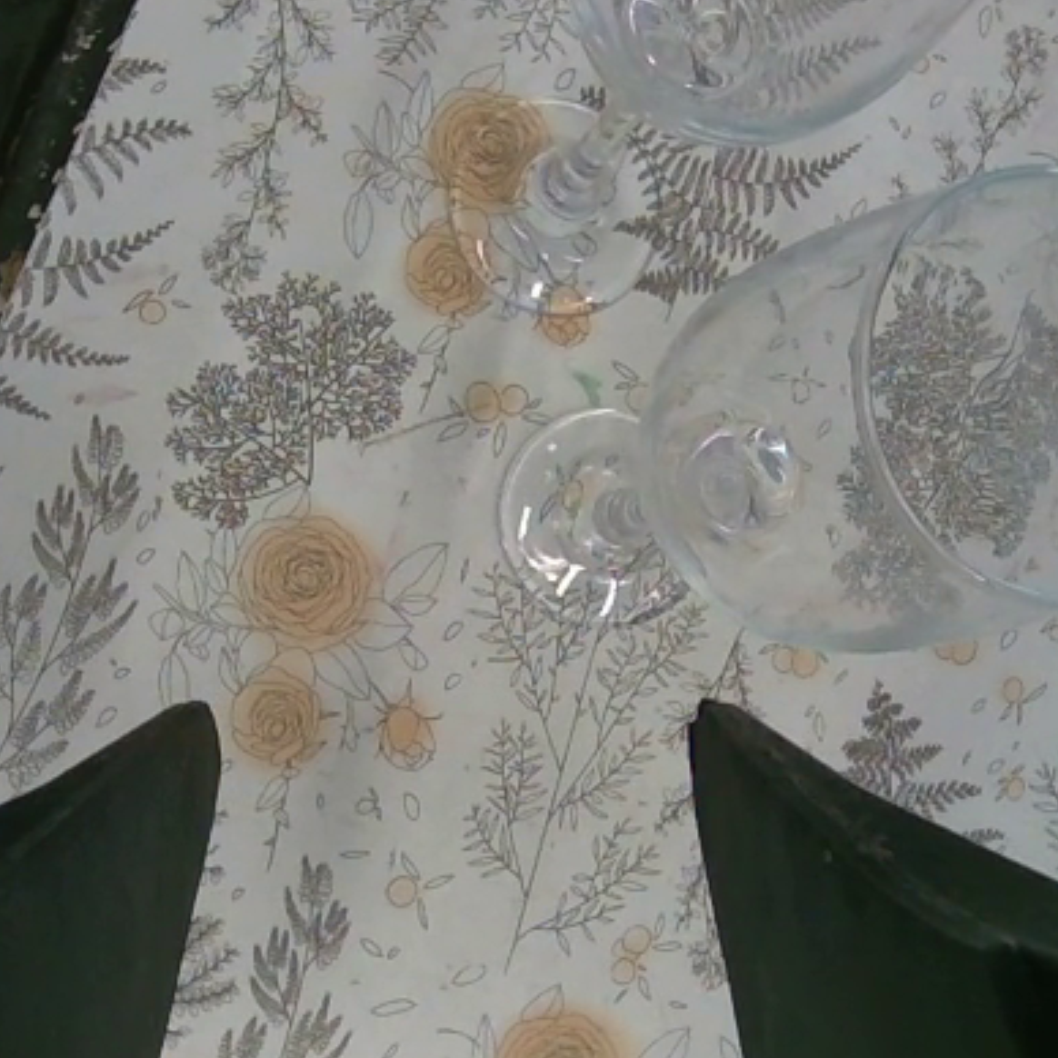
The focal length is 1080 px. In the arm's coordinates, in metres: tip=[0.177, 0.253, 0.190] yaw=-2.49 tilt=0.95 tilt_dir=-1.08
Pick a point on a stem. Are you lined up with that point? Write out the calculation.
Stem: at (573, 184)
Where the gripper would land if lowered straight down: (327, 690)
Error right in the image ≈ 0.074 m
Error up in the image ≈ 0.158 m
Image right, in the arm's axes = (cos(yaw), sin(yaw)) = (cos(-2.49), sin(-2.49)) = (-0.795, -0.606)
Image up, in the arm's axes = (-sin(yaw), cos(yaw)) = (0.606, -0.795)
Move = error right × image right + error up × image up = 0.074 × (-0.795, -0.606) + 0.158 × (0.606, -0.795) = (0.037, -0.170) m
Goal = tip + move = (0.177, 0.253) + (0.037, -0.170) = (0.214, 0.083) m
Distance to move = √(0.037² + (-0.170)²) = 0.174 m
Lined up (within 0.02 m)? 0.174 ≥ 0.02, so no
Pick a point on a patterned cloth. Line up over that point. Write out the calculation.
Patterned cloth: at (222, 467)
Where the gripper would land if lowered straight down: (327, 690)
Error right in the image ≈ -0.032 m
Error up in the image ≈ 0.066 m
Image right, in the arm's axes = (cos(yaw), sin(yaw)) = (cos(-2.49), sin(-2.49)) = (-0.795, -0.606)
Image up, in the arm's axes = (-sin(yaw), cos(yaw)) = (0.606, -0.795)
Move = error right × image right + error up × image up = -0.032 × (-0.795, -0.606) + 0.066 × (0.606, -0.795) = (0.065, -0.033) m
Goal = tip + move = (0.177, 0.253) + (0.065, -0.033) = (0.242, 0.220) m
Distance to move = √(0.065² + (-0.033)²) = 0.073 m
Lined up to begin with (within 0.02 m)? 0.073 ≥ 0.02, so no
